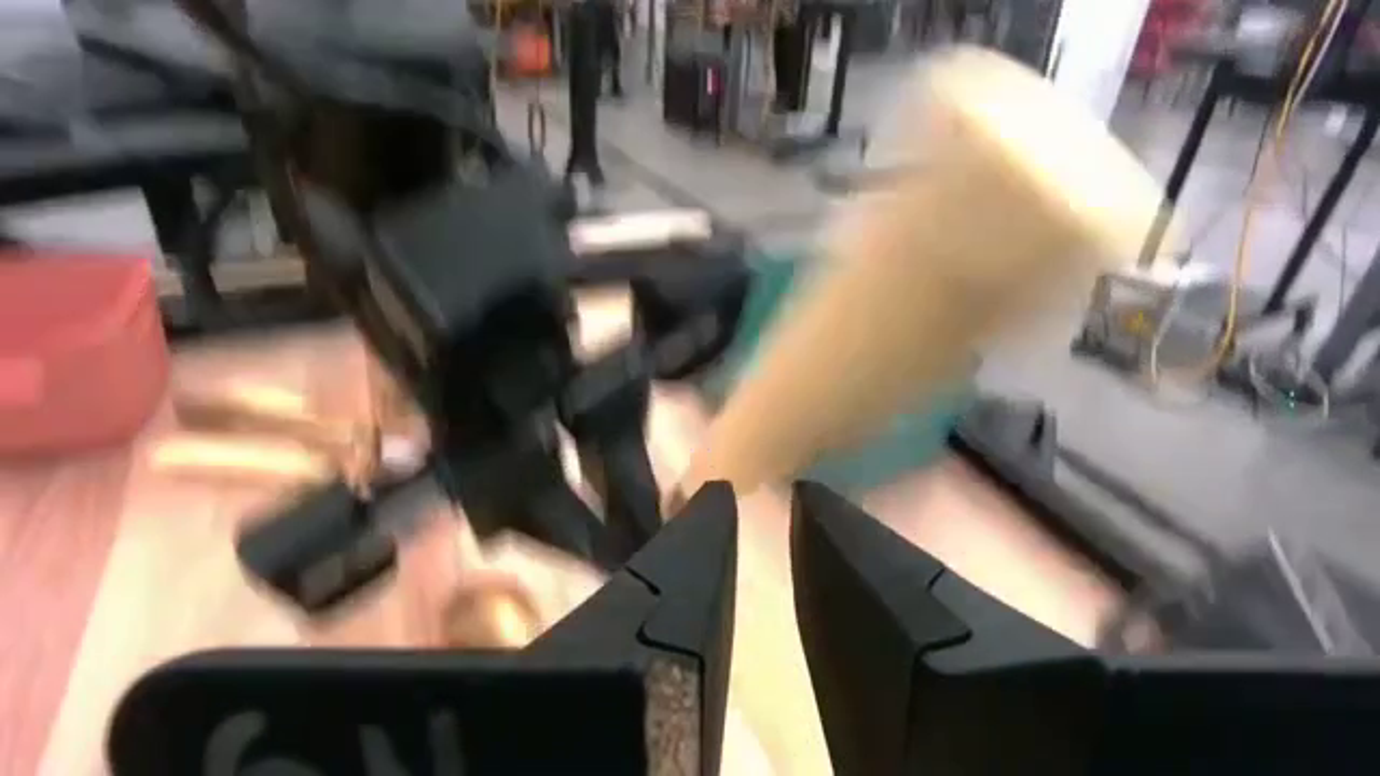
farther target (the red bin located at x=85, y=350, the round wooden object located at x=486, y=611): red bin
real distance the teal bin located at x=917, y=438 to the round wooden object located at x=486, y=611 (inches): 10.9
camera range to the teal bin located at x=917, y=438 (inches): 17.5
